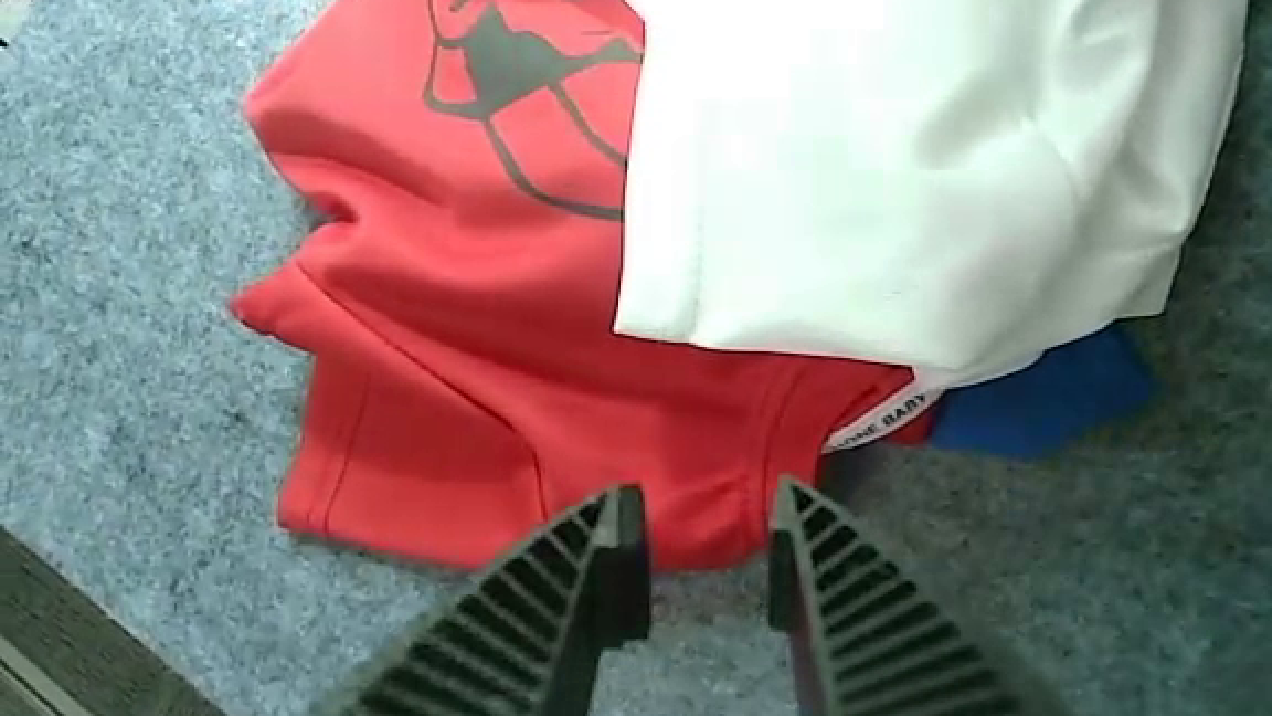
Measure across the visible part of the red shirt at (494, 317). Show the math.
Physical span ≈ 18.2 cm
Endpoints: (292, 49), (683, 567)
Apparent span = √((683 − 292)² + (567 − 49)²) = 649 px
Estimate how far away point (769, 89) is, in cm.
20.7
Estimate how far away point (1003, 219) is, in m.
0.188
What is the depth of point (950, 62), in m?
0.193
